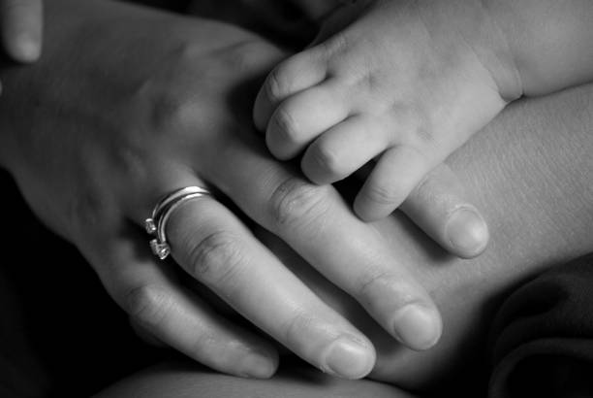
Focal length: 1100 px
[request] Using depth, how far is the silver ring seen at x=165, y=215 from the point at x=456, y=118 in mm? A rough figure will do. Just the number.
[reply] 88
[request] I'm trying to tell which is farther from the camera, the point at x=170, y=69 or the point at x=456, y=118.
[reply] point at x=170, y=69
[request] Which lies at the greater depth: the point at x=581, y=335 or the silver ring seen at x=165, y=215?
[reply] silver ring seen at x=165, y=215
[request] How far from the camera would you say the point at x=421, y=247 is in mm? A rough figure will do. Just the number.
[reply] 313
